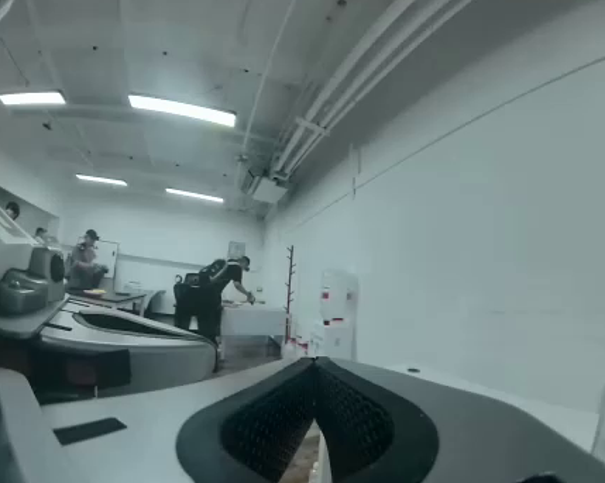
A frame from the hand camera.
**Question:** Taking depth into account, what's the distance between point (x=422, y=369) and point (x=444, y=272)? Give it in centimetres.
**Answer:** 57.5 cm

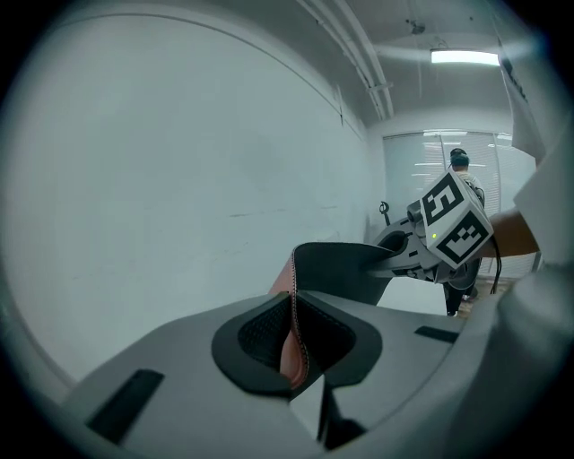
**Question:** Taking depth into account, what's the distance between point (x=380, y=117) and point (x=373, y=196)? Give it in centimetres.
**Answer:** 165.3 cm

